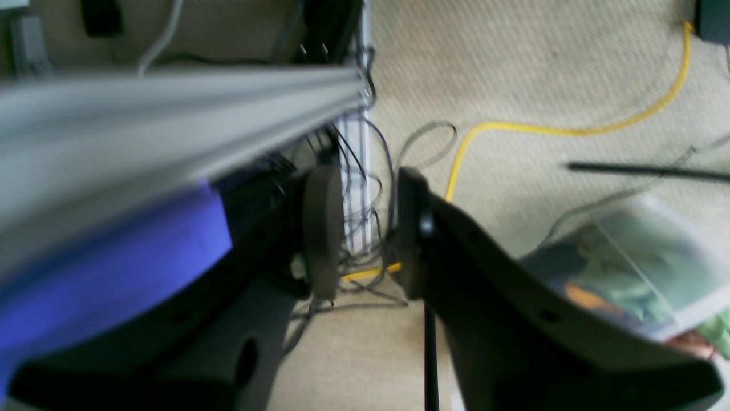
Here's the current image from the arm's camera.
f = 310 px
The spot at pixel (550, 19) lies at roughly 54 cm from the camera.
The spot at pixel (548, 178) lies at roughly 65 cm from the camera.
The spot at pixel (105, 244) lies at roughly 12 cm from the camera.
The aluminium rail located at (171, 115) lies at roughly 15 cm from the camera.
